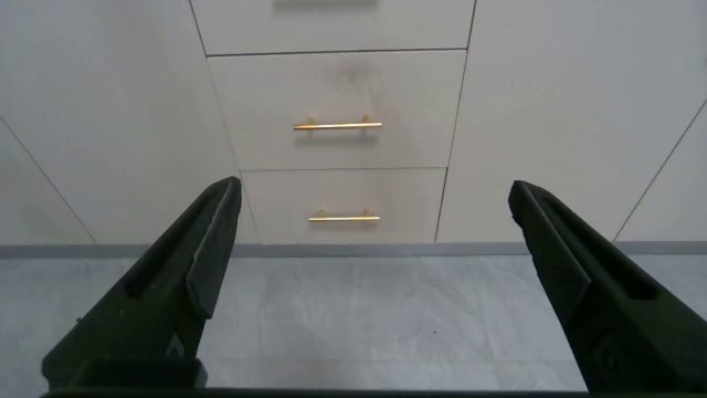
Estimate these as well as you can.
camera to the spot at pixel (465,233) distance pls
That's 84.9 centimeters.
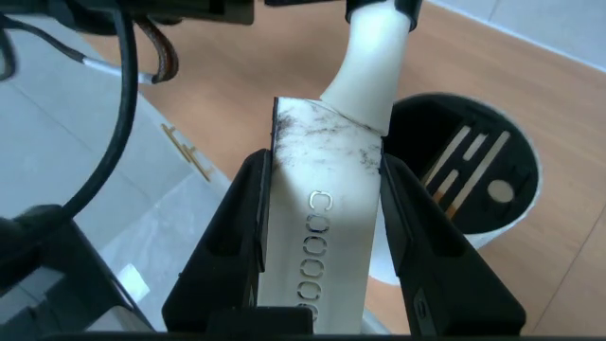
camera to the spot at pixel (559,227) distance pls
That's 42.5 centimeters.
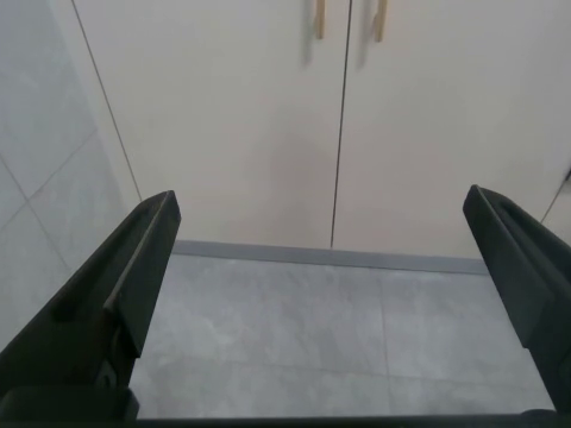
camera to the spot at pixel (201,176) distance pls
That's 77.7 centimeters.
